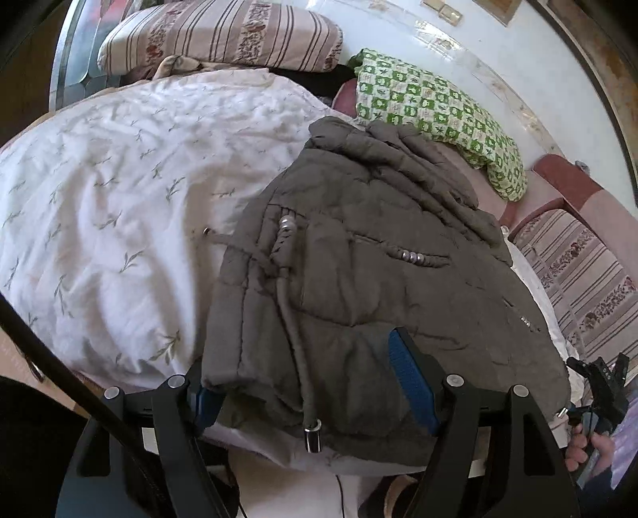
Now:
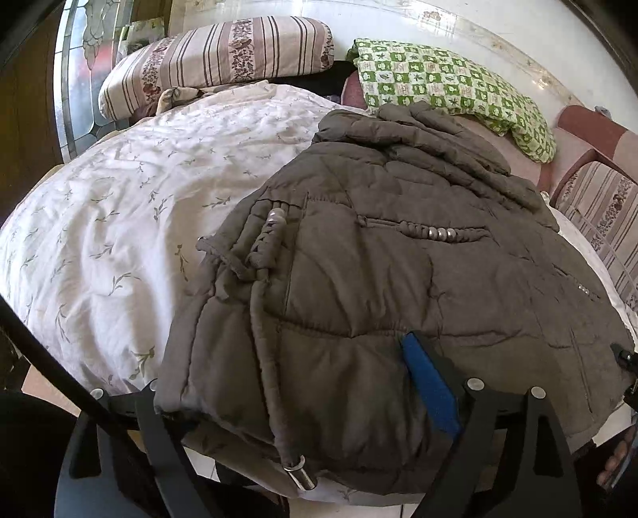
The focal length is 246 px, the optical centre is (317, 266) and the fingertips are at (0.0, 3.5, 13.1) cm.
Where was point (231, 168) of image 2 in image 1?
[234, 158]
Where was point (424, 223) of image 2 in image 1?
[399, 246]
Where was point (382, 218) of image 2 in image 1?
[368, 236]
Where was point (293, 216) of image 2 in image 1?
[299, 225]
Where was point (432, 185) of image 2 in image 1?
[408, 210]
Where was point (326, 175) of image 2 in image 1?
[325, 188]
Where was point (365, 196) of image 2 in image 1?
[354, 213]
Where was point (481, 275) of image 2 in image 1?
[441, 296]
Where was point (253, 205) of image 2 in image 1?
[266, 208]
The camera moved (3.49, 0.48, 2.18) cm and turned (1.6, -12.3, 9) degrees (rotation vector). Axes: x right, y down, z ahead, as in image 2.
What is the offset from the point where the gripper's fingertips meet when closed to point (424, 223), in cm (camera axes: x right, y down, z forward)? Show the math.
In image 1: (399, 246)
Lens distortion: too large to triangulate
Estimated depth ≈ 17.6 cm
Right of the camera ≈ 8.3 cm
Down from the camera ≈ -3.3 cm
Offset = (right, down, depth) - fingertips = (8.3, -3.3, 17.6) - (0.0, 3.5, 13.1) = (8.3, -6.8, 4.5) cm
Would the fingertips close on that exact spot? no
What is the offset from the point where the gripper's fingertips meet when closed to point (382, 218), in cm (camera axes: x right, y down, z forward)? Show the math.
In image 1: (368, 236)
Lens distortion: small
With the camera's turn undone = (368, 236) rotated by (-1.6, 12.3, -9) degrees = (421, 229)
Parallax in x = 421 - 382 = 39 px
Pixels from centre = 421 - 317 = 104 px
Depth = (focal length · move right - pixels from centre · move ahead) / parallax = (246 · 3.49 - 104 · 2.18) / 39 = (858.54 - 226.72) / 39 = 631.82 / 39 = 16.2 cm
Right of the camera ≈ 4.5 cm
Down from the camera ≈ -3.3 cm
Offset = (right, down, depth) - fingertips = (4.5, -3.3, 16.2) - (0.0, 3.5, 13.1) = (4.5, -6.8, 3.1) cm
Would the fingertips close on that exact spot? no
